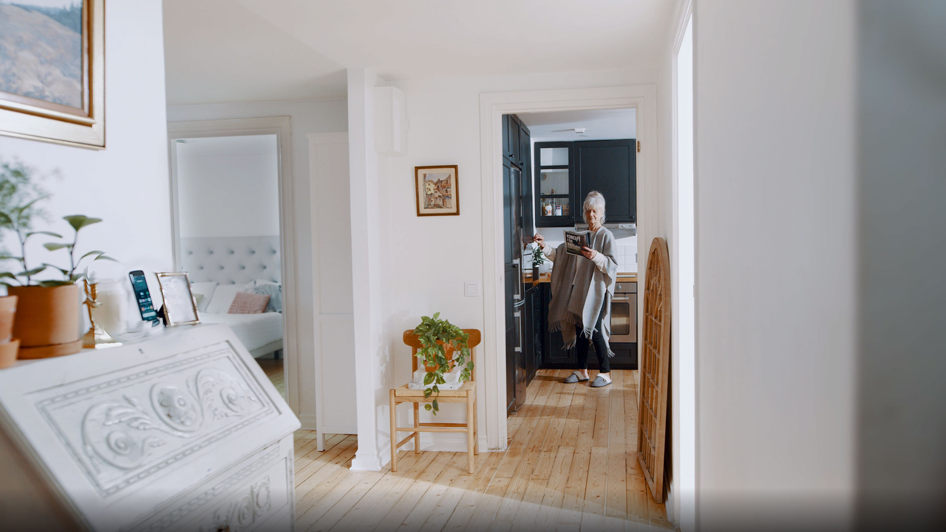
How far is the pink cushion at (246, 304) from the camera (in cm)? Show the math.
Edge pixels: (231, 302), (268, 302)
True span across the line of sight ≈ 27.8 cm
Span in the image = 268 - 231 = 37 px
Focal length ≈ 570 px
Distance = focal length × true span / span in the image = 570 × 27.8 / 37 = 428.3 cm
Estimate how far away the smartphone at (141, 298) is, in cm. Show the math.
Edge pixels: (136, 270), (153, 326)
True span across the line of sight ≈ 15.0 cm
Span in the image = √((153 - 136)² + (326 - 270)²) = 59 px
Distance = focal length × true span / span in the image = 570 × 15.0 / 59 = 144.9 cm
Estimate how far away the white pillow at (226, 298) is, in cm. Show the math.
Edge pixels: (206, 312), (253, 281)
True span across the line of sight ≈ 43.7 cm
Span in the image = √((253 - 206)² + (312 - 281)²) = 56 px
Distance = focal length × true span / span in the image = 570 × 43.7 / 56 = 444.8 cm
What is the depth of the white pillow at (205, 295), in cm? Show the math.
Edge pixels: (204, 281), (204, 312)
True span across the line of sight ≈ 23.0 cm
Span in the image = 312 - 281 = 31 px
Distance = focal length × true span / span in the image = 570 × 23.0 / 31 = 422.9 cm
